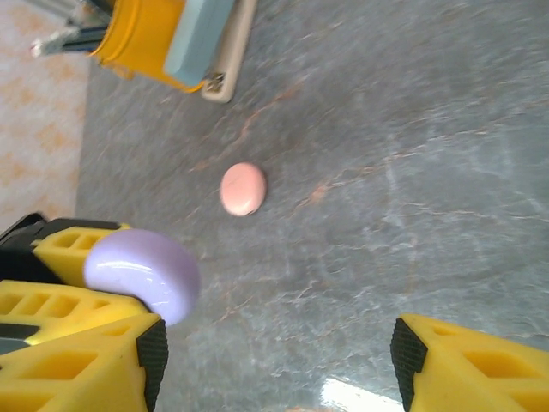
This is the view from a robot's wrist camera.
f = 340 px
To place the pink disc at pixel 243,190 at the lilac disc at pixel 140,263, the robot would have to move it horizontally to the left in the image.
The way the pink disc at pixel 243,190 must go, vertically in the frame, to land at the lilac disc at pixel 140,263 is down.
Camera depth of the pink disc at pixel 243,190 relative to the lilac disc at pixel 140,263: farther.
